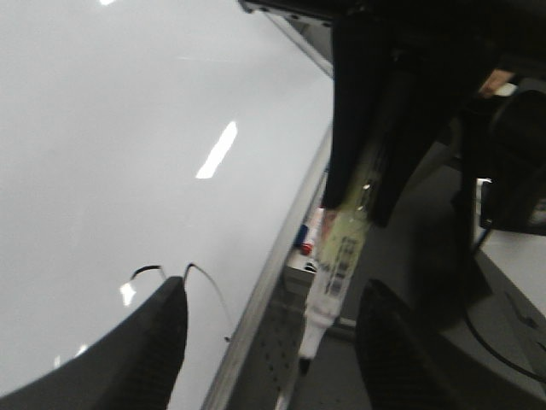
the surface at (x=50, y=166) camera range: 32.3 cm
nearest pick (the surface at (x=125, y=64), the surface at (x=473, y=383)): the surface at (x=473, y=383)
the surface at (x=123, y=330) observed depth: 8.3 cm
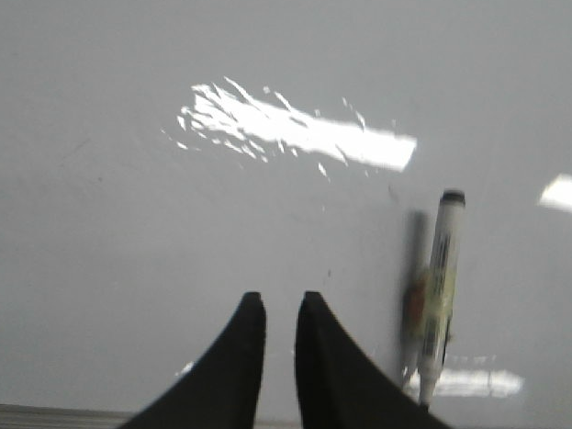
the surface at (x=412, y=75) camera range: 32.1 cm
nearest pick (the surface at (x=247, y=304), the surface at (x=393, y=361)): the surface at (x=247, y=304)
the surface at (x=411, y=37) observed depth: 32.6 cm
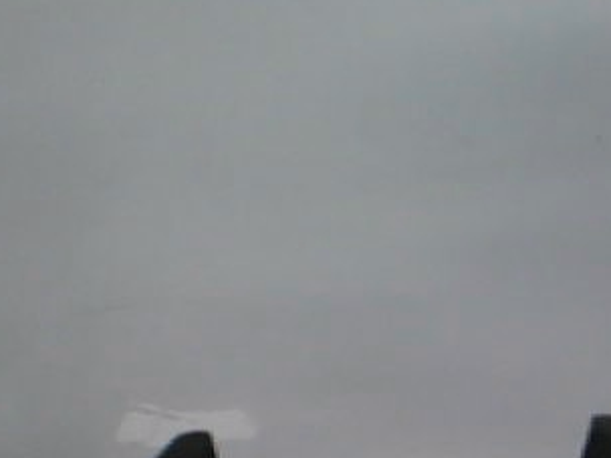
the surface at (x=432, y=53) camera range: 28.2 cm
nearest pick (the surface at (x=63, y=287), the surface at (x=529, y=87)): the surface at (x=529, y=87)
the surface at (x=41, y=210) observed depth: 34.0 cm
